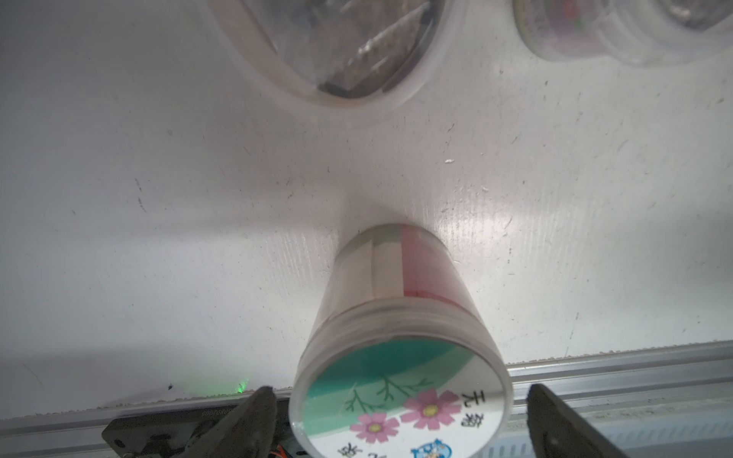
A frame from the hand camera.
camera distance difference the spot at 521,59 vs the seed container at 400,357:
4.3 cm
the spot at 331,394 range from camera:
8.7 cm
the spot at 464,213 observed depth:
15.8 cm
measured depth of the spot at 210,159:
13.8 cm
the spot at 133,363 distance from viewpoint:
19.0 cm
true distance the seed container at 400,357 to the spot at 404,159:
9.9 cm
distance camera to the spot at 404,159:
14.3 cm
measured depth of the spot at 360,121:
13.3 cm
